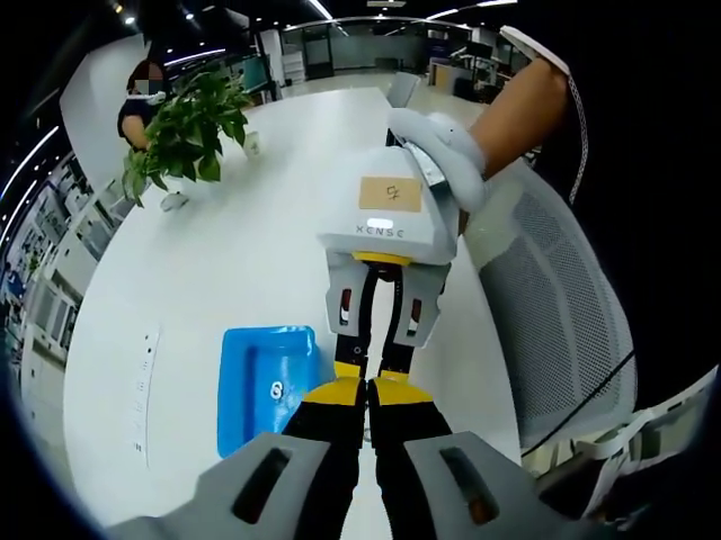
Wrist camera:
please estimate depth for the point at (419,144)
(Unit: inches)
~3.7 in
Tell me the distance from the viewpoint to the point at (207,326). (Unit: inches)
~12.6 in
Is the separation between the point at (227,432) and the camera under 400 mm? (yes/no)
yes
